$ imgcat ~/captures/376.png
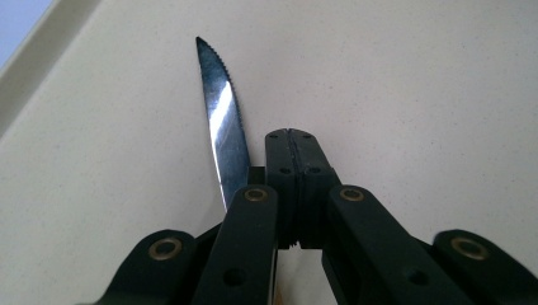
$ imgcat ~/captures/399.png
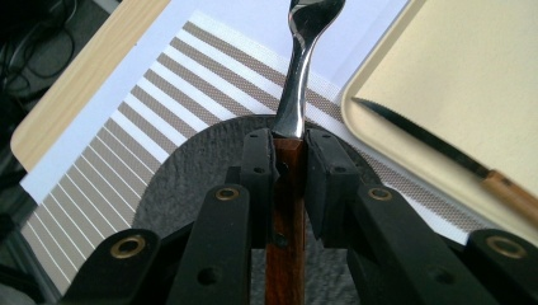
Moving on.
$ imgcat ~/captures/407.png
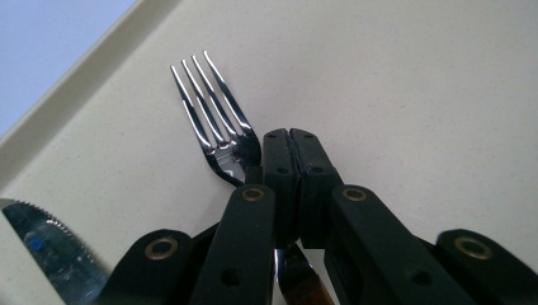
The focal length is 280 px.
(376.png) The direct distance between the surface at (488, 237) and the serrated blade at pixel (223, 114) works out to 130 millimeters.
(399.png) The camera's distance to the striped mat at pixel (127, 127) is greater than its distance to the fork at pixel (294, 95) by 179 millimeters.
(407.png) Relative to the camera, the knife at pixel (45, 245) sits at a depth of 111 millimeters.
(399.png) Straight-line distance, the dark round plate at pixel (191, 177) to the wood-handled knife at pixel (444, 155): 197 millimeters.
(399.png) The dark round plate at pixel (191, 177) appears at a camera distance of 232 millimeters.
